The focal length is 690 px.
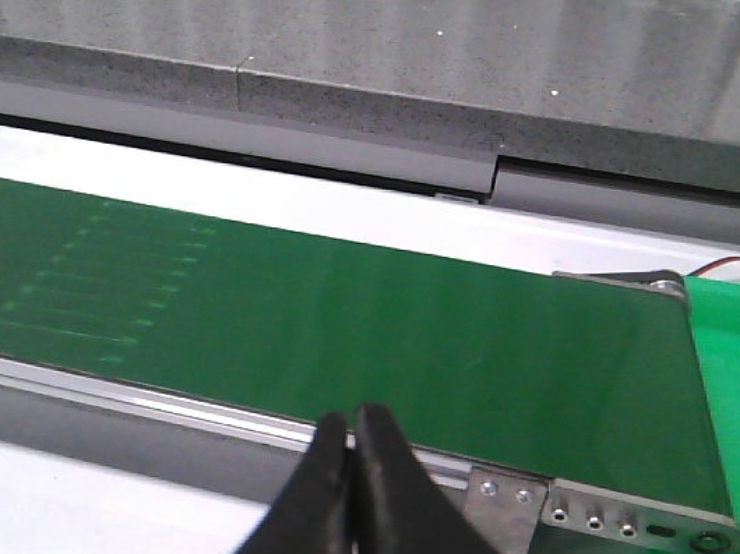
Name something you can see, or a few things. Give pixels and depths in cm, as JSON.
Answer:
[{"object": "green belt", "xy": [323, 318], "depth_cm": 37.9}]

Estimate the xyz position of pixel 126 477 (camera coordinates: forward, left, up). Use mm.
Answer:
(374, 133, -110)

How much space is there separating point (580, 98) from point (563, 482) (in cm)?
37.7

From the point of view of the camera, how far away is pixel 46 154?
64.0 centimetres

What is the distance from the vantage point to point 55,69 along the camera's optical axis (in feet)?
2.008

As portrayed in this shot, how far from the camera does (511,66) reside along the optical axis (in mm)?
632

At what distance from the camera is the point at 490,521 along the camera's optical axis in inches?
12.84

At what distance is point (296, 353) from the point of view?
0.357 metres

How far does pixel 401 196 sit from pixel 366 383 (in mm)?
309

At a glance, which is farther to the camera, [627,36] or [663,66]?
[627,36]

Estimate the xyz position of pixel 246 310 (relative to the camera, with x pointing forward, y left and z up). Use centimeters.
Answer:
(38.0, 6.9, -1.9)

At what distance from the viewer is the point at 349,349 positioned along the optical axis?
0.362 meters

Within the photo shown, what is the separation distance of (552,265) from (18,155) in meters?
0.490

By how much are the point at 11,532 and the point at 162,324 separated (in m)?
0.126

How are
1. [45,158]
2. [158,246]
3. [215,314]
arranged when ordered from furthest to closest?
[45,158] → [158,246] → [215,314]

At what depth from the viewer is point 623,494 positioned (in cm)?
30.2

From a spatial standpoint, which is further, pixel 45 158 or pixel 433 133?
pixel 45 158

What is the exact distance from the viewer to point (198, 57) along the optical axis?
0.599m
